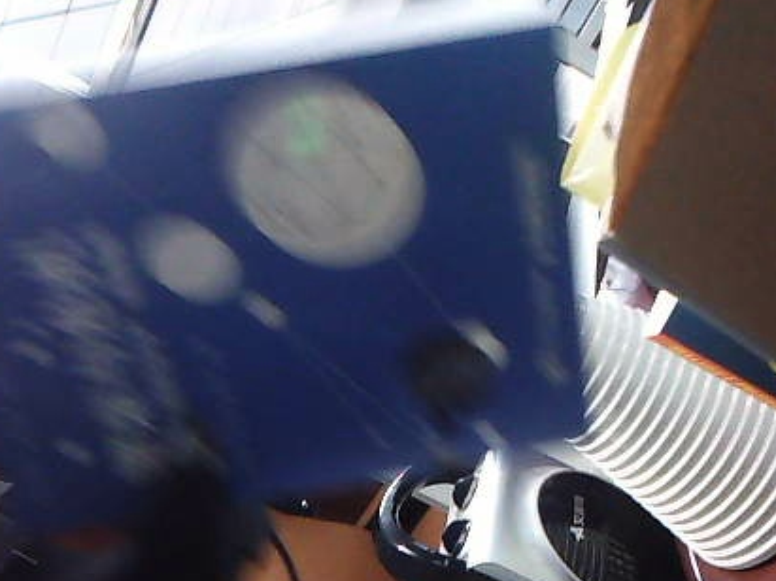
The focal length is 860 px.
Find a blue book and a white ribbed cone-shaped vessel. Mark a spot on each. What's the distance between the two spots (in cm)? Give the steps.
Blue book: at (291, 255), depth ≈ 29.3 cm
White ribbed cone-shaped vessel: at (735, 474), depth ≈ 56.1 cm
Offset across the image ≈ 26.2 cm
Depth offset = 56.1 − 29.3 = 26.8 cm
Total distance = √(offset across the image² + depth offset²) = √(26.2² + 26.8²) = 37.5 cm
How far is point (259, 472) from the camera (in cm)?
33.1
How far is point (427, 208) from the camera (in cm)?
28.7
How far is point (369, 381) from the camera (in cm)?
31.7
